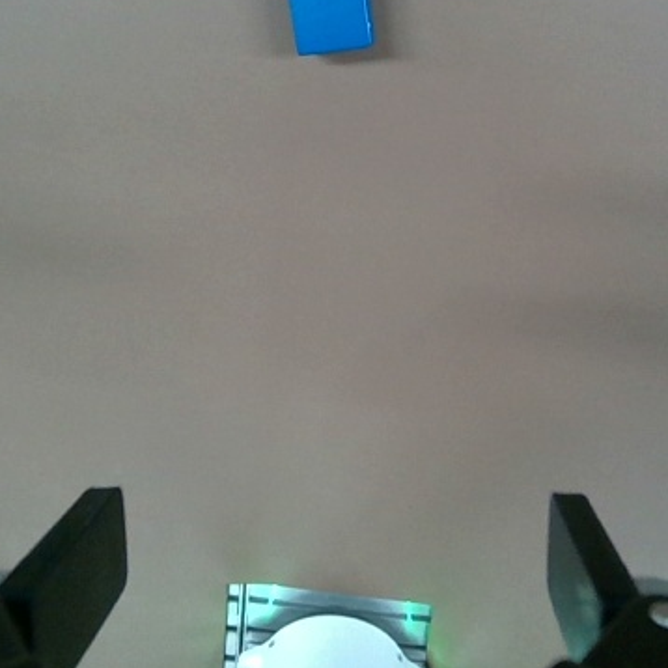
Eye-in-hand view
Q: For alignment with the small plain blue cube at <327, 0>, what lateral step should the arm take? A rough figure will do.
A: left: 0.03 meters
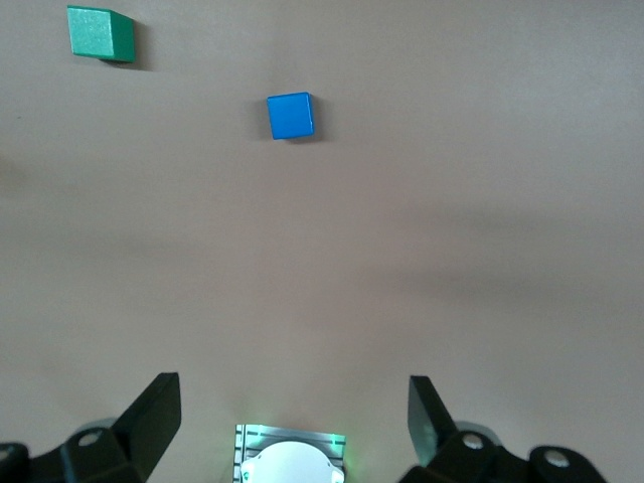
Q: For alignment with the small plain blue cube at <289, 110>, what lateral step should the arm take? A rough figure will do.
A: left: 0.03 meters
